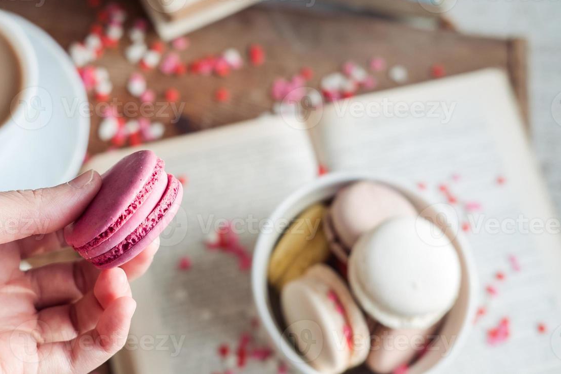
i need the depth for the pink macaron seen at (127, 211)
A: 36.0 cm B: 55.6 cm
A

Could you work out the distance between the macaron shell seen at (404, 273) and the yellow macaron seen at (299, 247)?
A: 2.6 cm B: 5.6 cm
B

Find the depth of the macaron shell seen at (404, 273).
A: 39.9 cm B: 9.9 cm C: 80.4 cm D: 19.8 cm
A

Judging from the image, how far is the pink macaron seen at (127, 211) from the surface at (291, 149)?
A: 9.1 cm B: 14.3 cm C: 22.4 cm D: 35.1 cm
B

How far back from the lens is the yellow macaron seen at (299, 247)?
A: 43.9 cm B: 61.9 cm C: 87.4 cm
A

